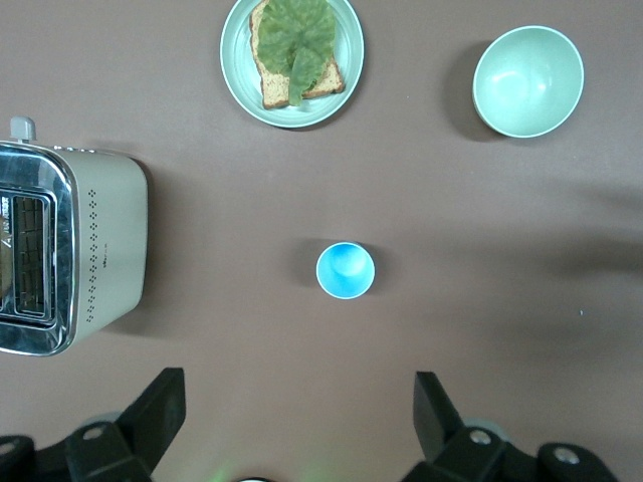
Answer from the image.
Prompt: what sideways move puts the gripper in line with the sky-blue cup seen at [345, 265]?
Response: Right by 4.1 cm

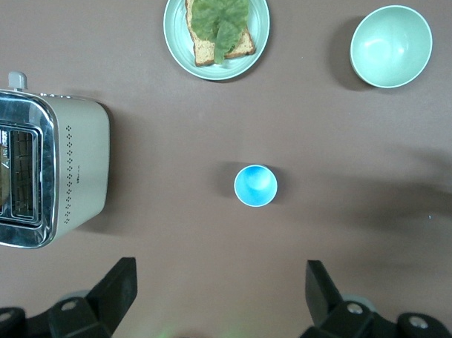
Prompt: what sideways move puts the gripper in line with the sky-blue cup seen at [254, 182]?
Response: Right by 4.1 cm

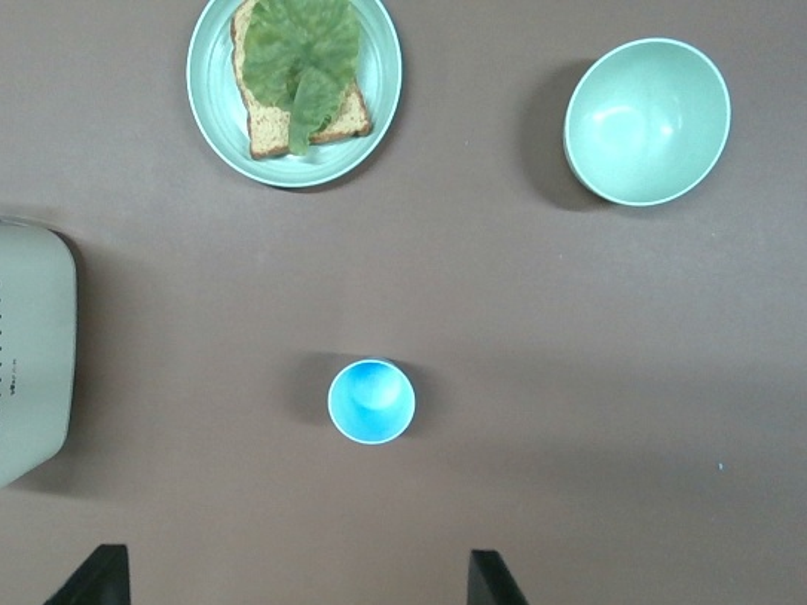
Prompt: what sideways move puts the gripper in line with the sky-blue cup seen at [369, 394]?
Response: Right by 4.4 cm

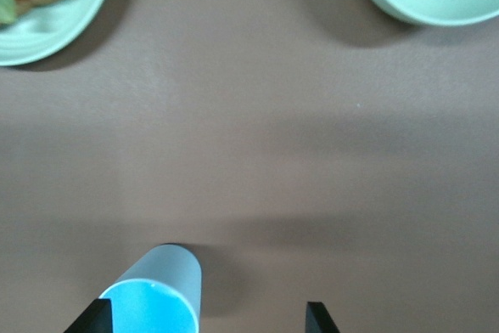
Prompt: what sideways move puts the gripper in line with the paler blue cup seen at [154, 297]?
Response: Left by 6.1 cm

